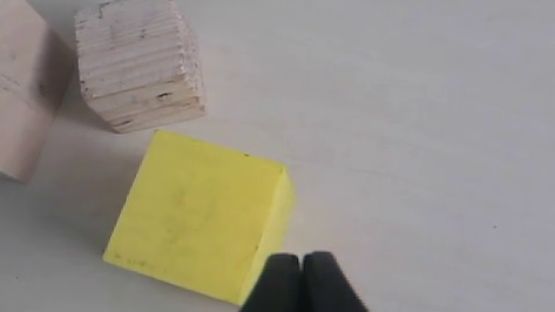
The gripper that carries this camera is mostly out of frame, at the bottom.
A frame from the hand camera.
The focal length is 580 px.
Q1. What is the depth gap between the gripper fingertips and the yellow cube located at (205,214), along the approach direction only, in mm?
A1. Approximately 110 millimeters.

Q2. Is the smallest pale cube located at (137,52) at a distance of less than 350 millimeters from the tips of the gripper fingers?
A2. Yes.

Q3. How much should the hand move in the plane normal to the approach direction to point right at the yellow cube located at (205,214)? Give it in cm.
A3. Left 3.6 centimeters; down 4.0 centimeters.

